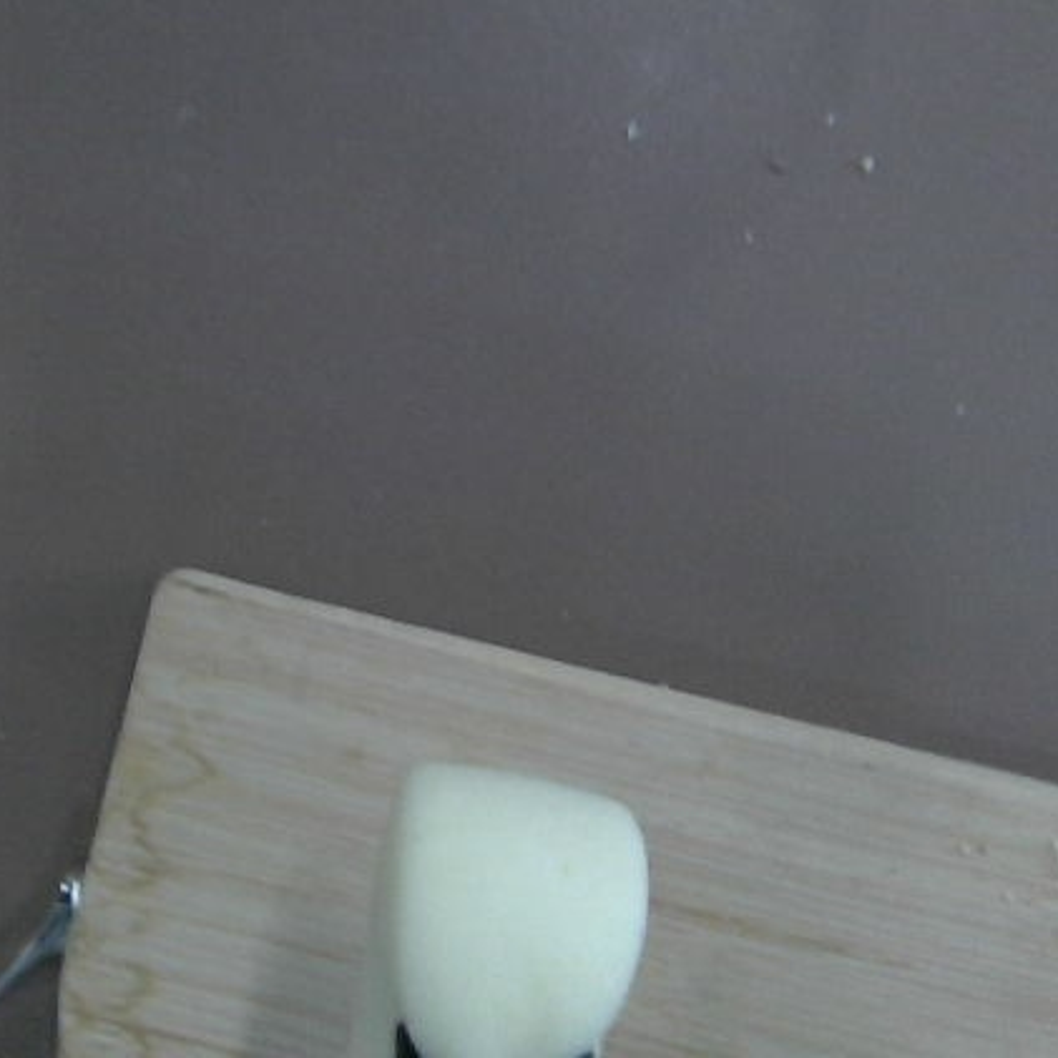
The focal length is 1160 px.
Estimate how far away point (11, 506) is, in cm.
24.6
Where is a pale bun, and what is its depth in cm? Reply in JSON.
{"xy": [511, 895], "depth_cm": 14.8}
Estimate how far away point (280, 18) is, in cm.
25.2
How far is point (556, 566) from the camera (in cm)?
24.7
